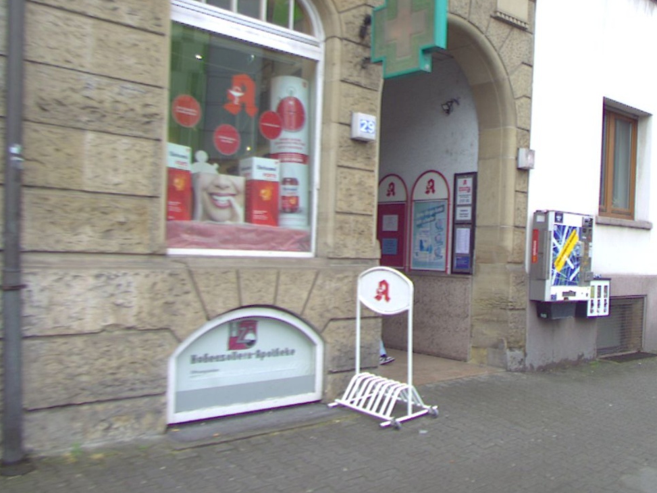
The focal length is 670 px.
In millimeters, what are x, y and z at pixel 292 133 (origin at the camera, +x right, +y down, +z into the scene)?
(-317, -984, 6153)

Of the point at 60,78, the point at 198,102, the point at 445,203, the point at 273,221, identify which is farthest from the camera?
the point at 445,203

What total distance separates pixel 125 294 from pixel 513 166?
473 centimetres

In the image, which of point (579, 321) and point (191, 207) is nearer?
point (191, 207)

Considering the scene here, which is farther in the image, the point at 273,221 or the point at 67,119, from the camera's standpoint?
the point at 273,221

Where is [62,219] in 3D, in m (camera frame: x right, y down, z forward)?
(-1.74, -0.17, 4.58)

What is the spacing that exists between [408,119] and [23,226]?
577 centimetres

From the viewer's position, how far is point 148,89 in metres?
4.94

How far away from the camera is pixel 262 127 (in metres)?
5.80

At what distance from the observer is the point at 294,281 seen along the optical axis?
5.71 metres

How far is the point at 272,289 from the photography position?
5.58 m

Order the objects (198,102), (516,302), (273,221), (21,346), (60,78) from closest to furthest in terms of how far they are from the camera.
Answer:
(21,346) → (60,78) → (198,102) → (273,221) → (516,302)

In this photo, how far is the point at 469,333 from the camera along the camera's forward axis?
8026 millimetres

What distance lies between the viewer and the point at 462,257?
8176 mm

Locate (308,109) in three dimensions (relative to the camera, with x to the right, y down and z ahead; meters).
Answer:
(-0.17, -1.23, 6.33)

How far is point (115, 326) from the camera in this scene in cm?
480

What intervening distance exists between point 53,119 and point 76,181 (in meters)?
0.40

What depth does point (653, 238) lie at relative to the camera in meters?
9.77

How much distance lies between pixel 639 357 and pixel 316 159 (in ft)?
18.2

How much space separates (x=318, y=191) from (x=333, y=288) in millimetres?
887

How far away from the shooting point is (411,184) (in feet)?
29.3

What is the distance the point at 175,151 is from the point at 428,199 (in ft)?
13.6

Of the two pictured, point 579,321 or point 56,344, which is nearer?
point 56,344
